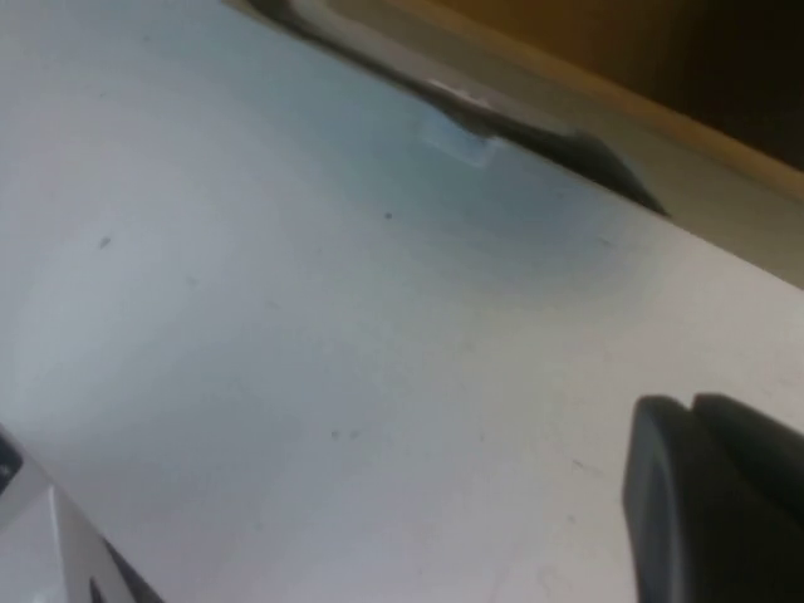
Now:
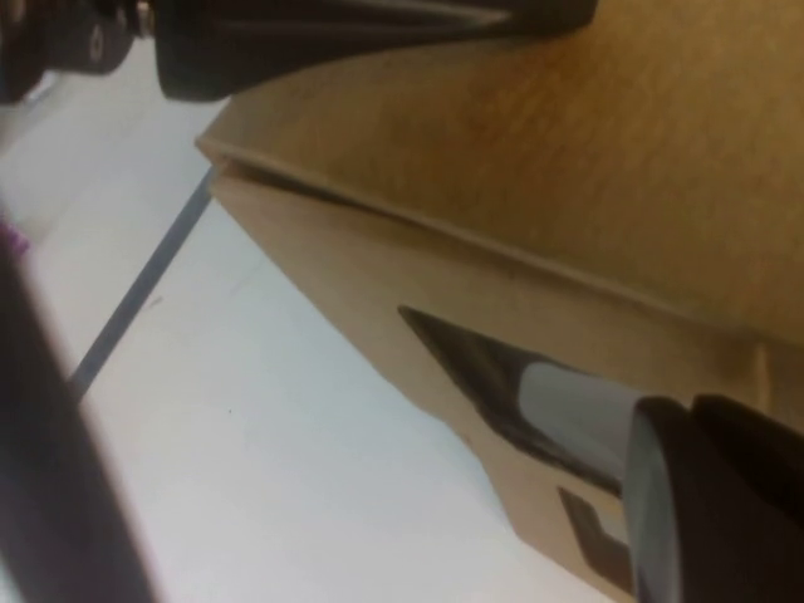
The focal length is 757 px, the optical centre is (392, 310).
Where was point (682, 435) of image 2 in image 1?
on the gripper
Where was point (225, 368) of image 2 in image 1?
out of view
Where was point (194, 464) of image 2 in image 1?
out of view
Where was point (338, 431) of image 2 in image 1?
out of view
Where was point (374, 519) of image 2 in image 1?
out of view
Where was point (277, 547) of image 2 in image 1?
out of view
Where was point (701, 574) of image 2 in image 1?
on the gripper
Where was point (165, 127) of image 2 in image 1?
out of view
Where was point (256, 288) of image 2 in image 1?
out of view
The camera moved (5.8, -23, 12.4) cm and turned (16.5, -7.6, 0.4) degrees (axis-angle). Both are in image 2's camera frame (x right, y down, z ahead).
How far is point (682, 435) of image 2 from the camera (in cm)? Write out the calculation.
Match in image 1: it moves with the camera, so can't triangulate
Depth by eye ≈ 9.2 cm
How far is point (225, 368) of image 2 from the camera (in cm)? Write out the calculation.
Match in image 1: out of view, so can't triangulate
Depth by eye ≈ 58.5 cm
